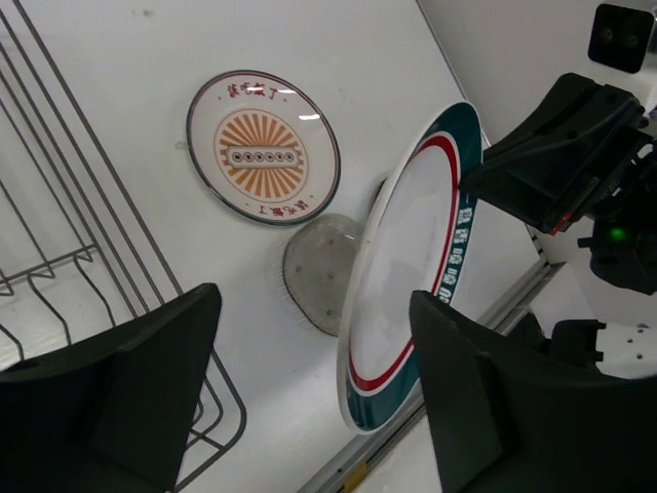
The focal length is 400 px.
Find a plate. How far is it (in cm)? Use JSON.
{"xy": [416, 236], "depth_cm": 25.3}
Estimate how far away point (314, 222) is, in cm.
51.0
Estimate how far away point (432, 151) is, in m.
0.218
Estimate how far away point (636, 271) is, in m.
0.345
